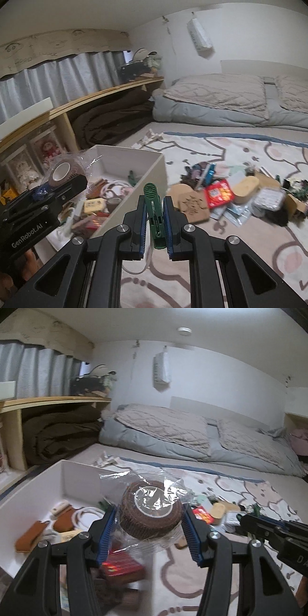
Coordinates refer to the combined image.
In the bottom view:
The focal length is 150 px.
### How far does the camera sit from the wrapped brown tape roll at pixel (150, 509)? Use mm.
96 millimeters

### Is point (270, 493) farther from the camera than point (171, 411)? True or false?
False

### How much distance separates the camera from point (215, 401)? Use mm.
1212 millimeters

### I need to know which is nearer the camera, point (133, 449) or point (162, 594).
Point (162, 594)

